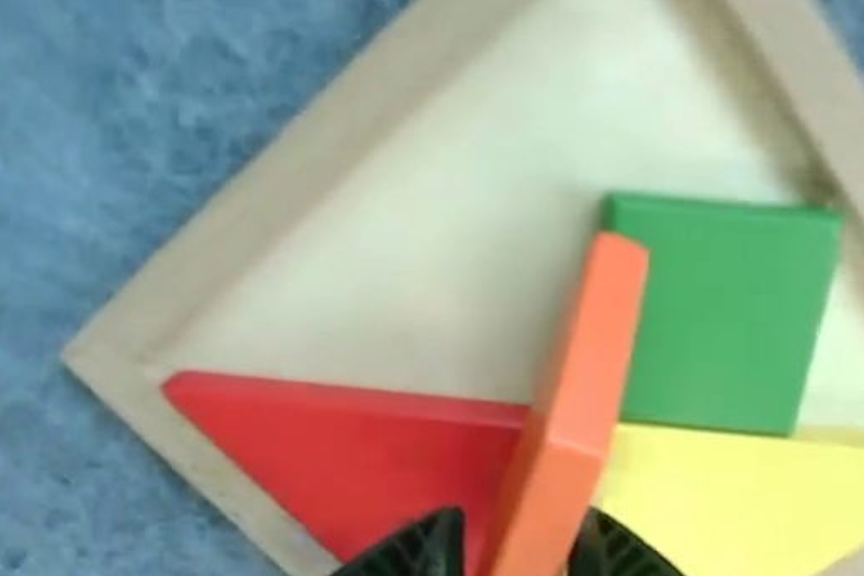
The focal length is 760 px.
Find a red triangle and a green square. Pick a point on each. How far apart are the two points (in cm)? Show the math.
Red triangle: pixel (354, 460), depth ≈ 12.6 cm
Green square: pixel (740, 272), depth ≈ 11.4 cm
Difference in the image plane ≈ 6.7 cm
Depth difference = 12.6 - 11.4 = 1.2 cm
Straight-line distance = sqrt(difference in the image plane^2 + depth difference^2) = sqrt(6.7^2 + 1.2^2) = 6.8 cm
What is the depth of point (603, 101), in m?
0.112
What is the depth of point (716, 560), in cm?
13.3
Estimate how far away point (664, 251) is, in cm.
11.3
